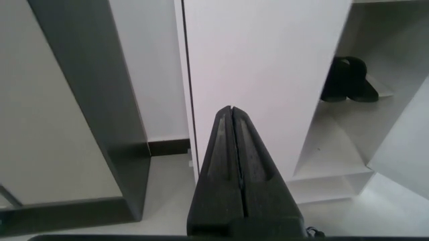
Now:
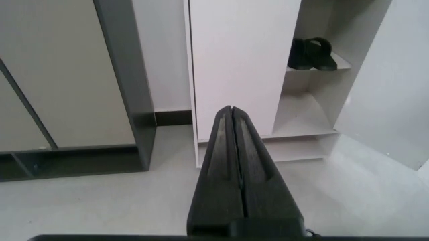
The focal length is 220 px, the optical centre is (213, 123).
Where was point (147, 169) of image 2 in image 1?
[139, 219]
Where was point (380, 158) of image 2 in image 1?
[419, 195]
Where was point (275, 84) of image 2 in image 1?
[300, 124]
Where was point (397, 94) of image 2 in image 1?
out of view
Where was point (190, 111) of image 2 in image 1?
[188, 140]
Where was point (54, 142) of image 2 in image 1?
[16, 199]
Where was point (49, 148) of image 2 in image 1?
[11, 206]
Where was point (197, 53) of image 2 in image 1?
[198, 93]
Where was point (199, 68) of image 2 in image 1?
[201, 111]
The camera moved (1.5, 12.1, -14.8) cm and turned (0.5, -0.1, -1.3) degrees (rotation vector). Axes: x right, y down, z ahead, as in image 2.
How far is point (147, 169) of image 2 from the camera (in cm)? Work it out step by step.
Same point in image 1: (139, 219)
Lens distortion: small
With the camera's turn undone = (139, 219) rotated by (-0.5, 0.1, 1.3) degrees = (137, 220)
Shift in y = 220 - 169 = 51 px
Pixels from centre = 220 - 123 = 97 px
Depth = (focal length * move down - pixels from centre * move ahead) / shift = (220 * 12.1 - 97 * (-14.8)) / 51 = (2662 - (-1435.6)) / 51 = 4097.6 / 51 = 80.3 cm
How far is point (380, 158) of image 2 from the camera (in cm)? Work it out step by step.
Same point in image 1: (419, 195)
Lens distortion: small
With the camera's turn undone = (419, 195) rotated by (-0.5, 0.1, 1.3) degrees = (419, 202)
Shift in y = 202 - 158 = 44 px
Pixels from centre = 202 - 123 = 79 px
Depth = (focal length * move down - pixels from centre * move ahead) / shift = (220 * 12.1 - 79 * (-14.8)) / 44 = (2662 - (-1169.2)) / 44 = 3831.2 / 44 = 87.1 cm
